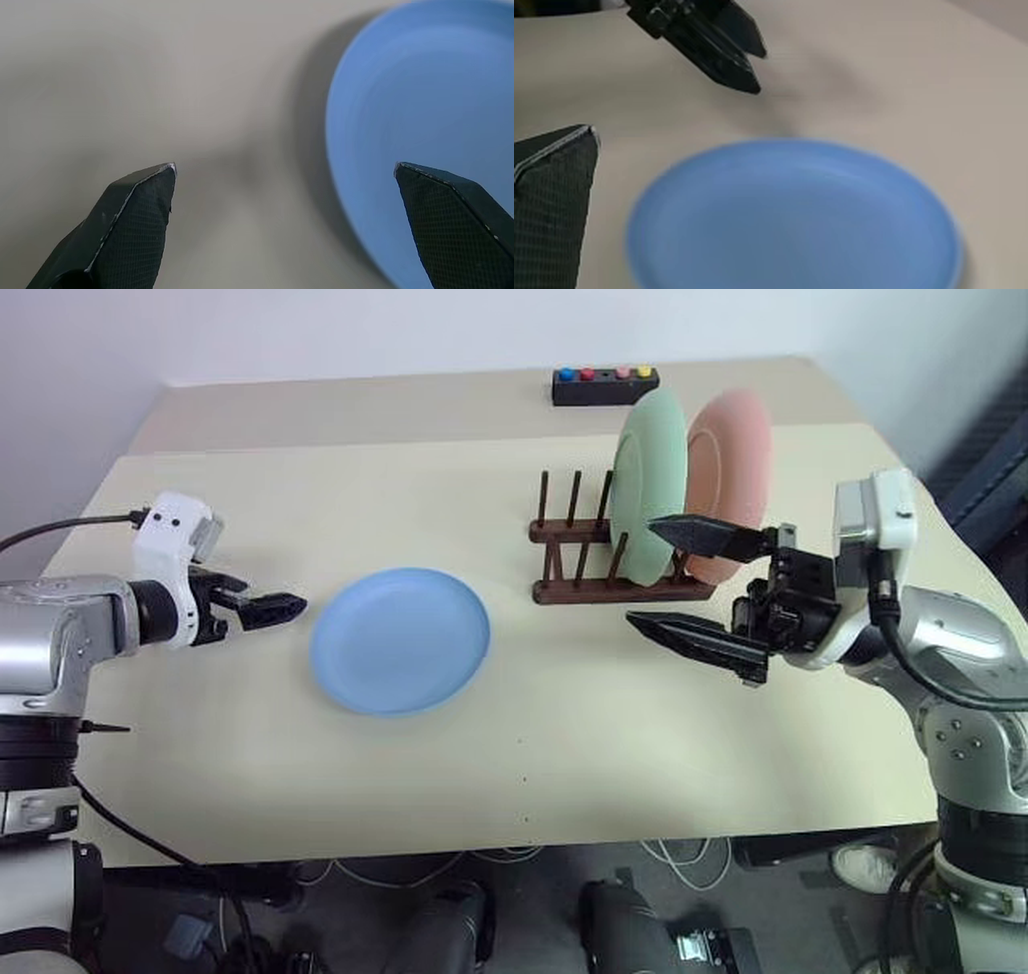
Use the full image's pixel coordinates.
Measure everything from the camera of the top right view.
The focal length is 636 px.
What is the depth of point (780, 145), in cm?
43.5
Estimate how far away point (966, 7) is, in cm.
78.3
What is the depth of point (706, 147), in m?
0.475
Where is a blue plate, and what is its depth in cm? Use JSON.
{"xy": [794, 252], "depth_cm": 36.1}
